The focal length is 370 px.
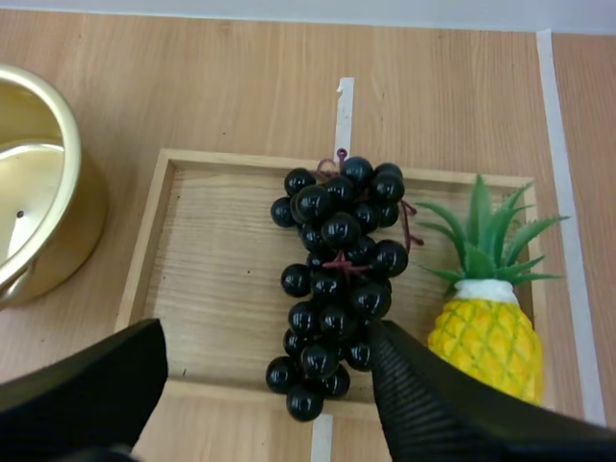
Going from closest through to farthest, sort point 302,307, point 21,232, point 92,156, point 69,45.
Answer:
1. point 302,307
2. point 21,232
3. point 92,156
4. point 69,45

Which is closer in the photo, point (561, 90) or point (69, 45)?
point (561, 90)

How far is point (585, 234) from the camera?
26.2 cm

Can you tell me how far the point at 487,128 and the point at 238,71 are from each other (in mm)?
209

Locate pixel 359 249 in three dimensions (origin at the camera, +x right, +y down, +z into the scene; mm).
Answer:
(26, 9, 210)

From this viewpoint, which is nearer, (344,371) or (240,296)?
(344,371)

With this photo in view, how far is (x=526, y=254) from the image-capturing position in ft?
0.785

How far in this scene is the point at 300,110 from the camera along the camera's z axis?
0.301m

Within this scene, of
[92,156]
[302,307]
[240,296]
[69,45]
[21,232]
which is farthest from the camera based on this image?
[69,45]

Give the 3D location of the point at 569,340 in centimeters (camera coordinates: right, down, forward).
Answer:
(16.7, 6.9, 24.1)

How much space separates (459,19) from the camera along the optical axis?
12.31 inches

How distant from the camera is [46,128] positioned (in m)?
0.280

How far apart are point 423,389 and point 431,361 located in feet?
0.036

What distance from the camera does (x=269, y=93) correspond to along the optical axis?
30.7 centimetres

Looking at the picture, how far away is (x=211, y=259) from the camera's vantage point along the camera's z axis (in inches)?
10.14

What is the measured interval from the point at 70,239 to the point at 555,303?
319 millimetres

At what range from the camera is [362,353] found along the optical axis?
200 mm

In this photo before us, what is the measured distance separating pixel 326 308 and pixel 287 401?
5.6 centimetres

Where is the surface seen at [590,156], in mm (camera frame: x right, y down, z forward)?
(210, -59, 280)

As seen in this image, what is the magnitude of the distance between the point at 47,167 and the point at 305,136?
0.202m

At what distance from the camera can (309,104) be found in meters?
0.302

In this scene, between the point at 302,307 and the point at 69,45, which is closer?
the point at 302,307

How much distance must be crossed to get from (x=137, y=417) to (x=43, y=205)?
24.7cm
